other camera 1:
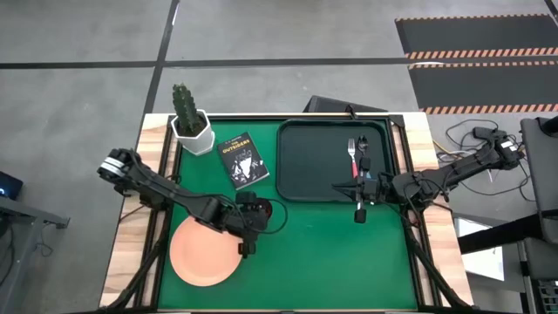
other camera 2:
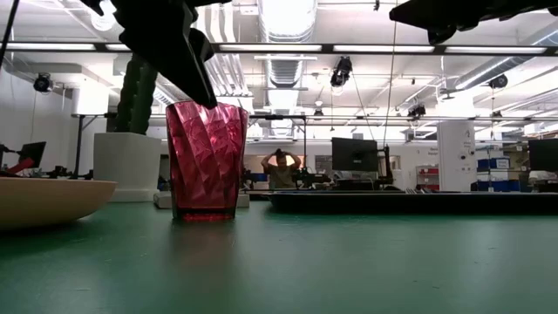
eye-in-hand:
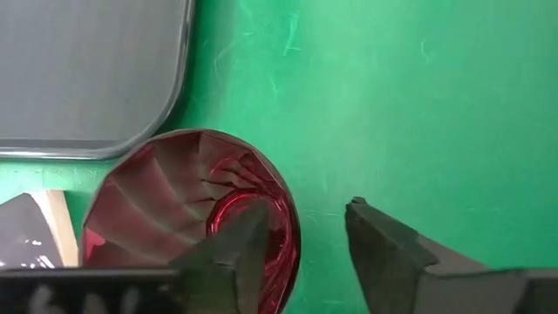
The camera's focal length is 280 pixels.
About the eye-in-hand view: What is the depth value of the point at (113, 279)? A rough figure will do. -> The camera is 3cm from the point at (113, 279).
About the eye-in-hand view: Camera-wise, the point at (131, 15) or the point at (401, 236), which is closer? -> The point at (401, 236) is closer.
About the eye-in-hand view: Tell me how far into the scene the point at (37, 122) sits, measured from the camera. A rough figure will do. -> Approximately 22cm.
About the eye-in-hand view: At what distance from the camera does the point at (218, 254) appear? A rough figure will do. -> About 6cm.
